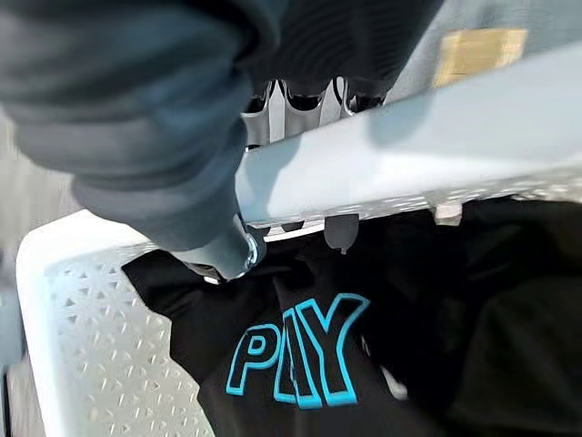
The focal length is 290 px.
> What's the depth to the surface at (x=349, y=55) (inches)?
Approx. 2.5 inches.
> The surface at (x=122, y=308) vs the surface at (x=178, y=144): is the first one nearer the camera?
Nope.
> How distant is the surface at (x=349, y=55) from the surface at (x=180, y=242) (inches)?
Approx. 2.3 inches.
